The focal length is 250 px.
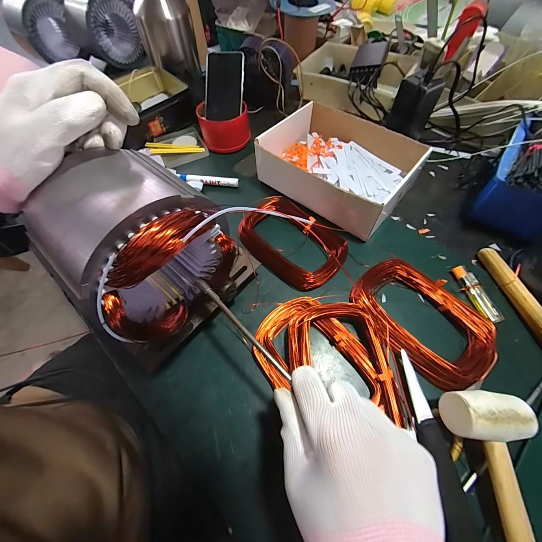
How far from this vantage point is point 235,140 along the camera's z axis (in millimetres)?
522

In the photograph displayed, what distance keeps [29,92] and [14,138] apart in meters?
0.036

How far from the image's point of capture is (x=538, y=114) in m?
0.409

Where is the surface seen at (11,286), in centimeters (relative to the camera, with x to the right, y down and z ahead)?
(-140.6, 8.6, 134.6)

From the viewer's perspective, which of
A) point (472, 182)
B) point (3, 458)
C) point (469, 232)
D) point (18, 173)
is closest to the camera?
point (18, 173)

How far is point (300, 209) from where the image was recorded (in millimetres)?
431

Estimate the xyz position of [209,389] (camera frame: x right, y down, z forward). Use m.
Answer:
(-0.077, 0.149, 0.312)

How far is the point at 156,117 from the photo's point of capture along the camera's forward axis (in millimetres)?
522

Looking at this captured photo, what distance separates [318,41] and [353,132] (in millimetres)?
398

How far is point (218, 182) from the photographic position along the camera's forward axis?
0.485 meters

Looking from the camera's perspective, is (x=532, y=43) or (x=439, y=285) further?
(x=532, y=43)

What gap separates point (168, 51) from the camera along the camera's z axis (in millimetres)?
586

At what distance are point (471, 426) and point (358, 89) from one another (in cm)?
61.4

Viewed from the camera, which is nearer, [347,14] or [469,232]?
[469,232]

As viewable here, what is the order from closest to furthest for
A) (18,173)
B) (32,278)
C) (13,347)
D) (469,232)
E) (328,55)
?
(18,173)
(469,232)
(328,55)
(13,347)
(32,278)

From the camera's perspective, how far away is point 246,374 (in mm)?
320

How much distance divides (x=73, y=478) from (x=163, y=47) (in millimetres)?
799

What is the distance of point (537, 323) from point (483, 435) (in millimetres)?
185

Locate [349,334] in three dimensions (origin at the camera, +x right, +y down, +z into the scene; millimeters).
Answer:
(103, 83, 325)

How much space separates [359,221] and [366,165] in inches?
5.48

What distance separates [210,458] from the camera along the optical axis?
28.3 cm

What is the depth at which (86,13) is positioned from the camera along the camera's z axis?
2.070 feet

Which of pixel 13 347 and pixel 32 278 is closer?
pixel 13 347
